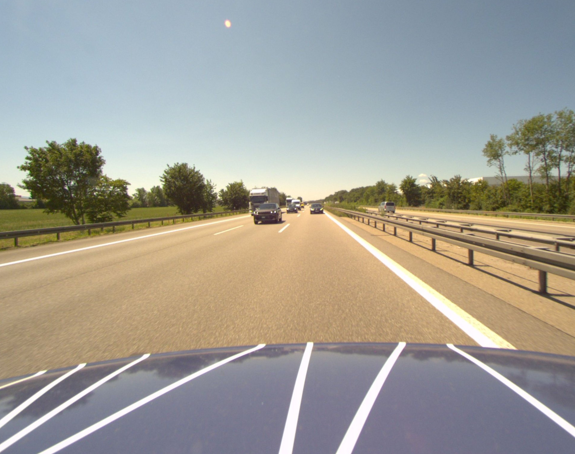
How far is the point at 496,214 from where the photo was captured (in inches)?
1332

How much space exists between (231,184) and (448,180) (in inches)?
1714

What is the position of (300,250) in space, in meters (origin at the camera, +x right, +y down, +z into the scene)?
(0.50, 0.80, 9.53)

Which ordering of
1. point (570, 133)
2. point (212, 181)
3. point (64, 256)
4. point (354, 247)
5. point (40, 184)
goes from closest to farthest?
1. point (354, 247)
2. point (64, 256)
3. point (40, 184)
4. point (570, 133)
5. point (212, 181)

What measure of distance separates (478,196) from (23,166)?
54.1 meters

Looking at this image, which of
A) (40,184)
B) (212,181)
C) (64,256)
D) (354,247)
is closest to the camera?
(354,247)

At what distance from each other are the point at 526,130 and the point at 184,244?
121 feet

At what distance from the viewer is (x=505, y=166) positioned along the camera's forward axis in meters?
33.5

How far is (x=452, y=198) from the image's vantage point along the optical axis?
4619 cm

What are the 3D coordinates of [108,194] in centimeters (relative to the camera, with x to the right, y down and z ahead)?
(-1624, -309, 2646)

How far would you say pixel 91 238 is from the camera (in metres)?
16.7

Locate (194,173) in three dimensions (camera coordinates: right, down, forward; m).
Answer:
(-13.21, -7.83, 40.33)

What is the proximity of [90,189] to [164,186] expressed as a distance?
12840 mm

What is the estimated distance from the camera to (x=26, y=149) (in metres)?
21.3

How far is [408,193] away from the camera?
70.9 m

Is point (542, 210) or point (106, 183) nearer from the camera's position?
point (106, 183)

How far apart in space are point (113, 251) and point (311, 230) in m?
9.52

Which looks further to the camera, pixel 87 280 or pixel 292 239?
pixel 292 239

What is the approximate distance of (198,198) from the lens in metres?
41.1

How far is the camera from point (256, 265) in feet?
24.9

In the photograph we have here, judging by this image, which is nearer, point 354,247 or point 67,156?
point 354,247

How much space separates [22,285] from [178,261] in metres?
3.30

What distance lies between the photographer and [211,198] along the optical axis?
153 feet
